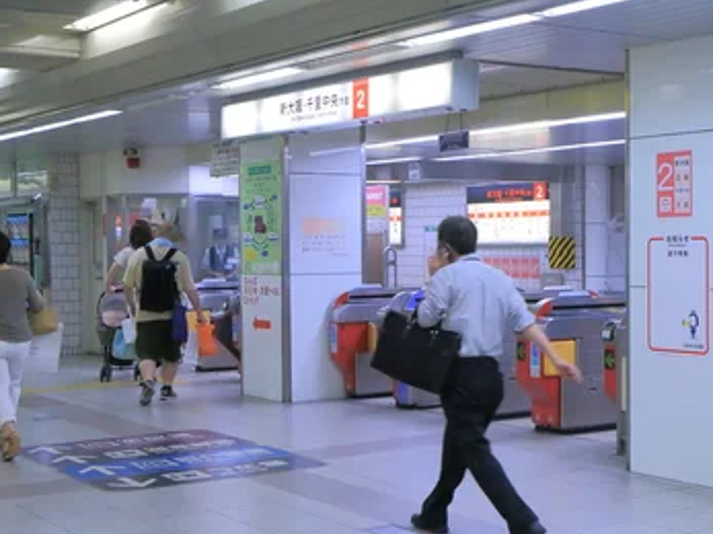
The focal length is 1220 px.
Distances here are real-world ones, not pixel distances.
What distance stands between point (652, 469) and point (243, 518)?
2.70m

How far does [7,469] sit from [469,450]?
12.5ft

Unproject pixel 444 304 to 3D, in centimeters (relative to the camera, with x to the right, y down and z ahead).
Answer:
(43, 18, 584)

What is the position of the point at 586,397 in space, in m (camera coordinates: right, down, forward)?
(1.87, 1.06, 9.78)

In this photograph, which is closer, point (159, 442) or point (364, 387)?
point (159, 442)

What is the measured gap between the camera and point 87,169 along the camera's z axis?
54.2 feet

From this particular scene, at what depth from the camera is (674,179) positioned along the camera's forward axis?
7.40m

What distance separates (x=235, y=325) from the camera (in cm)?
1336

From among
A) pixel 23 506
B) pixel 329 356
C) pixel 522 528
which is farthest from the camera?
pixel 329 356

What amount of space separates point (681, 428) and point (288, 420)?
3.90 meters

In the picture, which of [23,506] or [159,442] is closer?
[23,506]

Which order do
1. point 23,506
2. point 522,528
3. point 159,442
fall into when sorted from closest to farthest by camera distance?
point 522,528
point 23,506
point 159,442

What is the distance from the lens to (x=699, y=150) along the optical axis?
7.23 m

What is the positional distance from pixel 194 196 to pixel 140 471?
8.36m

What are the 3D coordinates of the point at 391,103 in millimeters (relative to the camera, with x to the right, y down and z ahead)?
(242, -1125, 8394)

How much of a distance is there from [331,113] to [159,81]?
1.57 meters

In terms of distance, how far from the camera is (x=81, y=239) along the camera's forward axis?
16753 millimetres

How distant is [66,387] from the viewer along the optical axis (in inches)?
511

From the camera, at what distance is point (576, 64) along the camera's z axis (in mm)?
8864

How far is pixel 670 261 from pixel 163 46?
4.27 m

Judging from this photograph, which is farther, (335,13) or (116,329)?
(116,329)

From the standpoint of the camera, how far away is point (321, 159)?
456 inches

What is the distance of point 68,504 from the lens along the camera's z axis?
7120mm
